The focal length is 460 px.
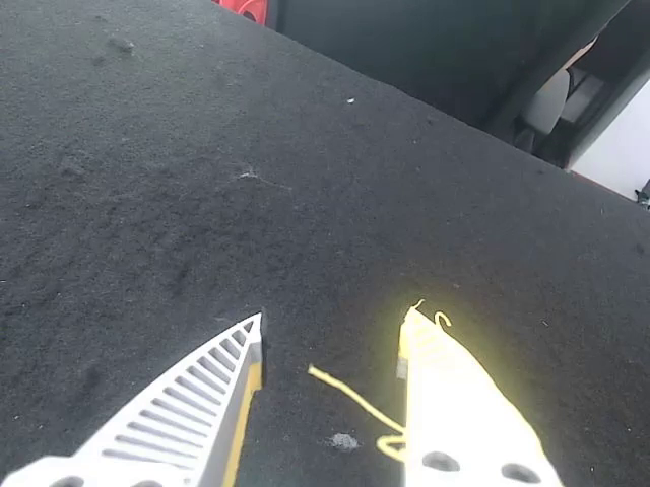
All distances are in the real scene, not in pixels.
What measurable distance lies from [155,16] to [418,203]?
323 mm

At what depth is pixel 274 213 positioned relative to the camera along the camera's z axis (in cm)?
32.5

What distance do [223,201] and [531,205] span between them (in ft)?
0.88

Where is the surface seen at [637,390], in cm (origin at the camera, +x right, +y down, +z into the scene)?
(21.2, 10.0, 30.2)

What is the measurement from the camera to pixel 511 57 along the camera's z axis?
2.126 ft

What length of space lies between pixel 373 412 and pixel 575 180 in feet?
1.10

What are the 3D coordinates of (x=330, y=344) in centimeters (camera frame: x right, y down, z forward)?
(1.0, 6.2, 26.8)

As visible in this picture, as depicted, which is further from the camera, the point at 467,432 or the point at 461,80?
the point at 461,80

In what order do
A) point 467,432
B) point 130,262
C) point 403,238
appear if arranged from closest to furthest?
point 467,432 → point 130,262 → point 403,238

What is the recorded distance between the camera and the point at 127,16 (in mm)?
450

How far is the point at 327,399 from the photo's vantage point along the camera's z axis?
24.6 centimetres

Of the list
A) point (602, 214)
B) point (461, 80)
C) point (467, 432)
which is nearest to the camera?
point (467, 432)

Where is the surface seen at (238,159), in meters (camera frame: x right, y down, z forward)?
(-0.057, -0.060, 0.353)

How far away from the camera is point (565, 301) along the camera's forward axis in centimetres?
33.8

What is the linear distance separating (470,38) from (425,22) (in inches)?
2.69

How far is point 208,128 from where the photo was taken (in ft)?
1.21

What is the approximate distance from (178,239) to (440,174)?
234mm

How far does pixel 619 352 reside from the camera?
0.32 metres

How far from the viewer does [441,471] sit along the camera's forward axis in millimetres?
77

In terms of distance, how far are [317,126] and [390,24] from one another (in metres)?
0.38

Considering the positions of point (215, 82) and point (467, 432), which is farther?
point (215, 82)

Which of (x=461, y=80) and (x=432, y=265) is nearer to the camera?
(x=432, y=265)

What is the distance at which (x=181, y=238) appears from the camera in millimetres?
291
